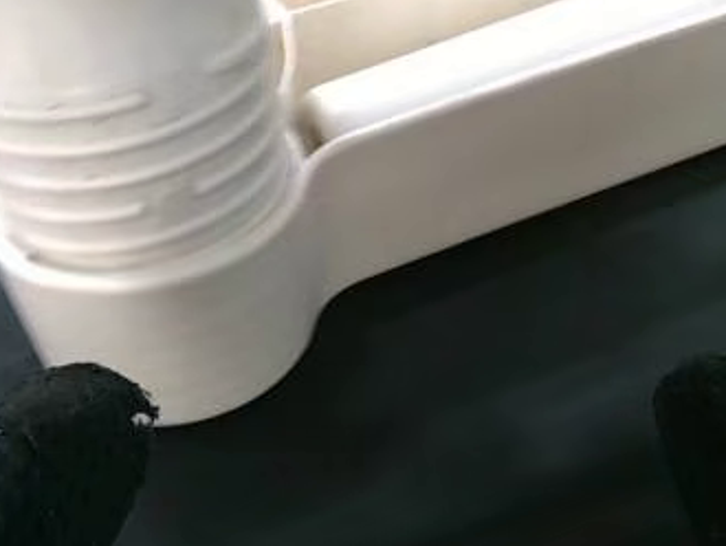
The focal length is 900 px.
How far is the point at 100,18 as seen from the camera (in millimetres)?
133

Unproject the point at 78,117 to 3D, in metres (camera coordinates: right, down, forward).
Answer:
(-0.044, -0.024, 0.138)

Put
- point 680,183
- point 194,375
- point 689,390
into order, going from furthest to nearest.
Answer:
point 680,183
point 194,375
point 689,390

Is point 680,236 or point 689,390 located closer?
point 689,390

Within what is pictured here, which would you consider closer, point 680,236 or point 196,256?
point 196,256

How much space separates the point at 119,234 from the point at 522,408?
0.09 metres

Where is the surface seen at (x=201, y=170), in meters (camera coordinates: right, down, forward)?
(-0.027, -0.017, 0.150)

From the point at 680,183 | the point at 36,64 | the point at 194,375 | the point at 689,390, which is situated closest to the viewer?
the point at 689,390

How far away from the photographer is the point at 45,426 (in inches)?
3.10

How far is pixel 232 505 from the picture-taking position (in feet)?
0.55

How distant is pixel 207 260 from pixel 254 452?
1.62 inches

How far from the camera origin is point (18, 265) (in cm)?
16.2

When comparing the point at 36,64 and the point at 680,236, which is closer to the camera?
the point at 36,64

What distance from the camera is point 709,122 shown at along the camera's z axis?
0.23 metres

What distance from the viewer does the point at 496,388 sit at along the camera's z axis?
18.7 centimetres

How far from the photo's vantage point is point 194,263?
16.1 centimetres

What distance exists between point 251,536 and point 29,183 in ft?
0.25

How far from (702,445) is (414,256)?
12.5 centimetres

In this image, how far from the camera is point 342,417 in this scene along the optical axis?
0.598 feet

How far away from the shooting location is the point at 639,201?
22.9 cm

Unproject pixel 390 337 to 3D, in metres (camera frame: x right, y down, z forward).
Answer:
(0.006, 0.015, 0.197)

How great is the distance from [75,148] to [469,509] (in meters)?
0.10
